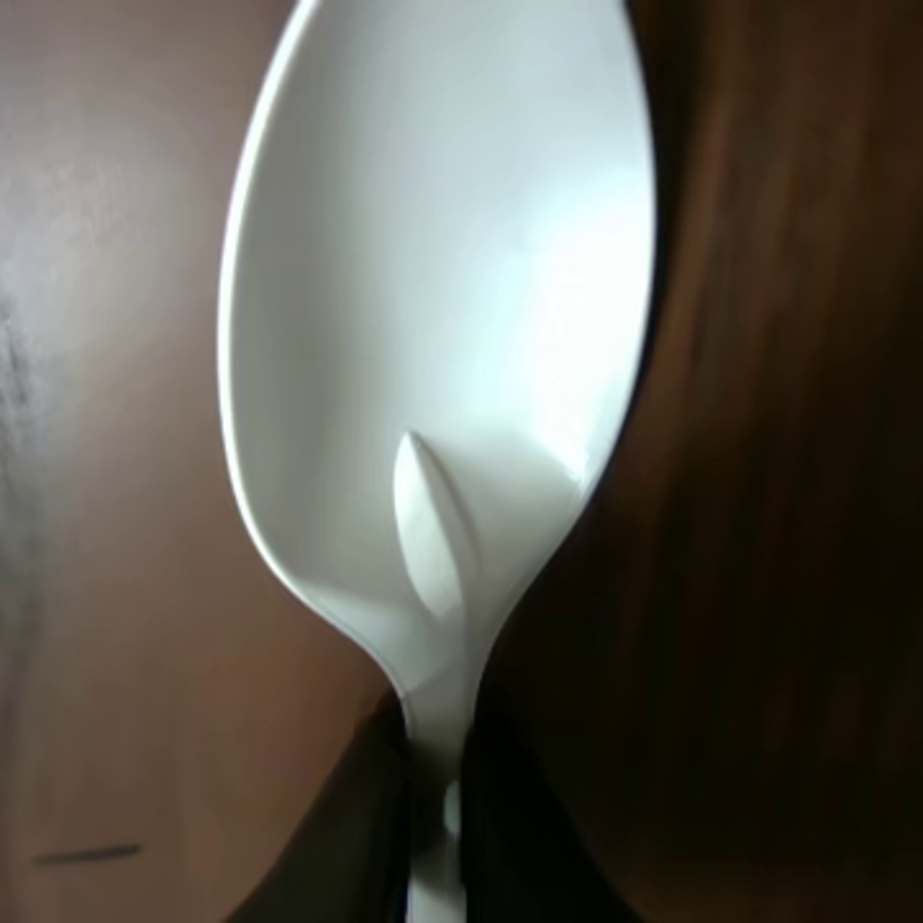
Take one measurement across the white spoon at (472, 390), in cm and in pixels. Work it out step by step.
Actual size ≈ 3.9 cm
Edge pixels: (220, 382), (628, 395)
Size in pixels = √((628 - 220)² + (395 - 382)²) = 408 px
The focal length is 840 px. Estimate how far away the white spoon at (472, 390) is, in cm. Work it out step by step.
Distance = focal length × actual size / size in pixels = 840 × 3.9 / 408 = 8.0 cm
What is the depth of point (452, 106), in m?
0.072
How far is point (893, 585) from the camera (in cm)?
8.9
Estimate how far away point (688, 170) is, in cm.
7.4
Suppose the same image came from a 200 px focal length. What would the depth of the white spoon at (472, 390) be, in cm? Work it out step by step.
Distance = focal length × actual size / size in pixels = 200 × 3.9 / 408 = 1.9 cm
